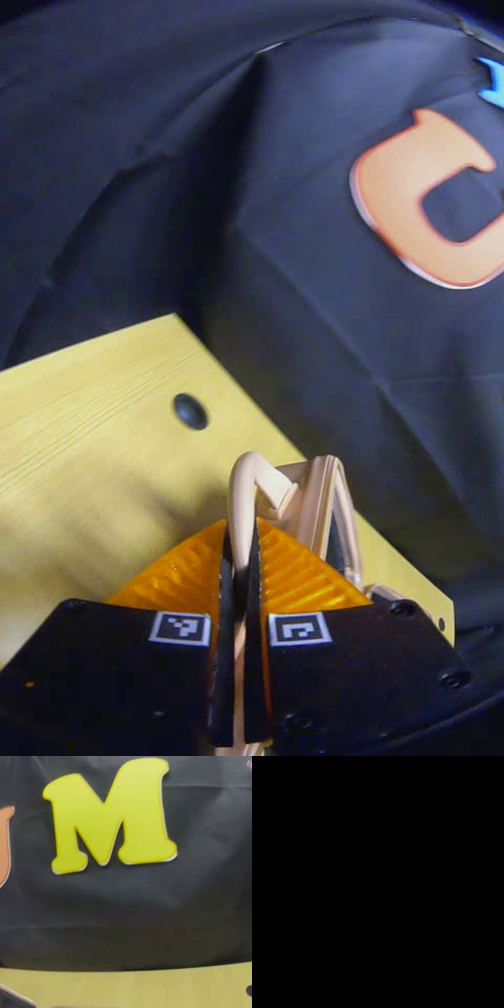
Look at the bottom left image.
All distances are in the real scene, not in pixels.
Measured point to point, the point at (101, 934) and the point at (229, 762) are 0.71 m apart.
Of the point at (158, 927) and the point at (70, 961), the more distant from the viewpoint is the point at (70, 961).
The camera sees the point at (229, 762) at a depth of 0.53 m.
